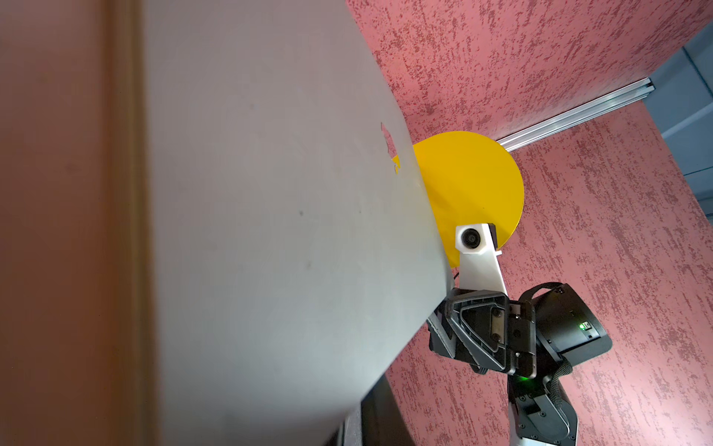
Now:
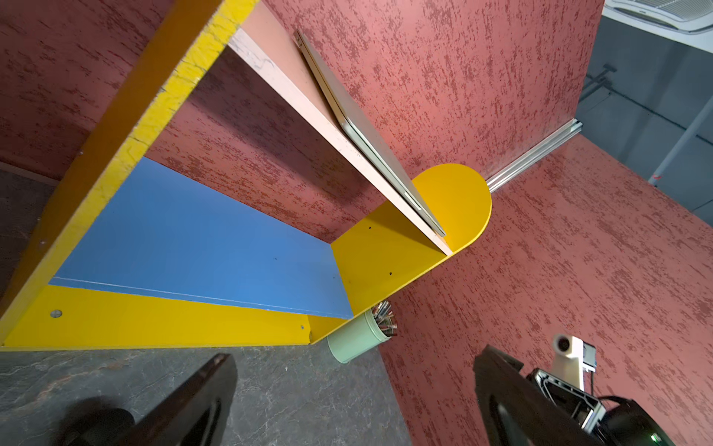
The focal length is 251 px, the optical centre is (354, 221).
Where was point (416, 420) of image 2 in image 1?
hidden
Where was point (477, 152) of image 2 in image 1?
[511, 106]
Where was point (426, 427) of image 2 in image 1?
hidden
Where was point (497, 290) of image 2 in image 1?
hidden
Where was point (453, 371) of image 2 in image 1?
hidden
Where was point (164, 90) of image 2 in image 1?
out of view
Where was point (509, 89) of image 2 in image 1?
[608, 21]
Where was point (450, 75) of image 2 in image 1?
out of view
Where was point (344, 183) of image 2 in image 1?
hidden
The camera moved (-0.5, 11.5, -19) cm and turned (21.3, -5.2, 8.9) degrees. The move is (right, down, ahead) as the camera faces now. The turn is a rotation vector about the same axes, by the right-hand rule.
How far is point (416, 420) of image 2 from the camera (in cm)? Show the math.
Match in image 1: hidden, so can't triangulate
Estimated depth ≈ 82.9 cm
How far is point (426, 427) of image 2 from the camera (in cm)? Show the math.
Match in image 1: hidden, so can't triangulate
Estimated depth ≈ 80.7 cm
